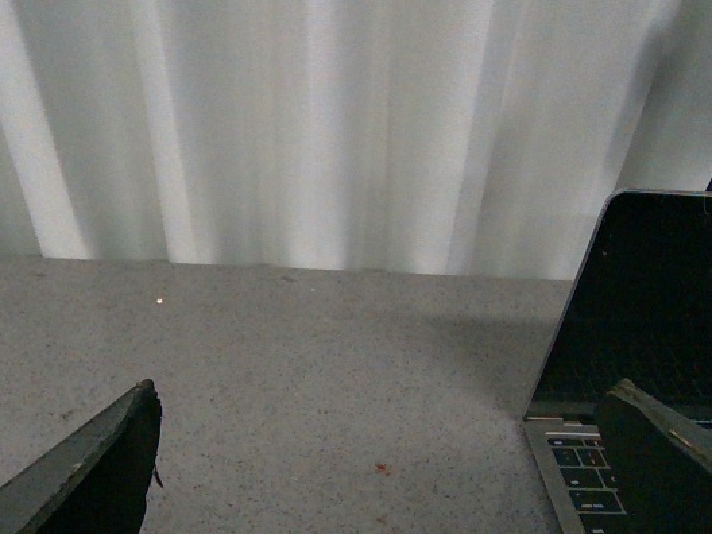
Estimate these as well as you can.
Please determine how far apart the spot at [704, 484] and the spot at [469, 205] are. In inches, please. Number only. 21.3
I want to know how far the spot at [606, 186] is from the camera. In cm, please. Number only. 59.4
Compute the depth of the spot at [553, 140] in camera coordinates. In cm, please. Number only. 59.2
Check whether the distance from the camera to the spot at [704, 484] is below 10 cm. yes
